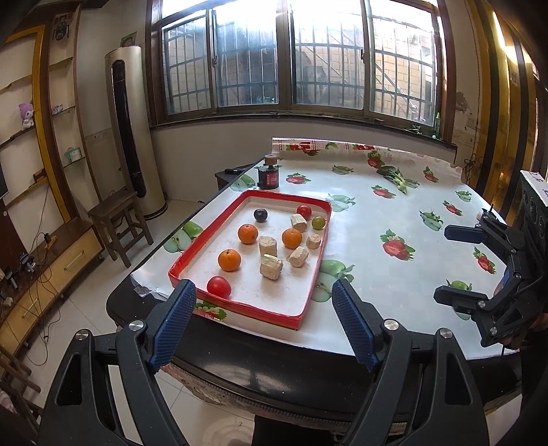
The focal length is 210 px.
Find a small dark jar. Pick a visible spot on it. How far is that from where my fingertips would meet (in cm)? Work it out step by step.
Where the fingertips would meet: pixel (262, 280), depth ≈ 13.1 cm
Small dark jar: pixel (268, 176), depth ≈ 56.4 cm
Ahead = object depth - fingertip depth = 56.4 - 13.1 = 43.3 cm
Right of the fingertips ≈ 1.4 cm
Down from the fingertips ≈ -16.6 cm
Distance = √(ahead² + right² + down²) = √(43.3² + 1.4² + (-16.6)²) = 46.4 cm
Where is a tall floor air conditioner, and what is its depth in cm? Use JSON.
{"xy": [132, 130], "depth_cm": 147.6}
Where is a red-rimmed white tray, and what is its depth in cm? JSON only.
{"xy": [297, 283], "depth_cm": 30.6}
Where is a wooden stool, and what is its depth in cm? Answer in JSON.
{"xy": [114, 204], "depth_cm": 126.4}
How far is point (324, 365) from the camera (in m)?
0.19
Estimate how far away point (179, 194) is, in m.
2.20
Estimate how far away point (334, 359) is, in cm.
19.8
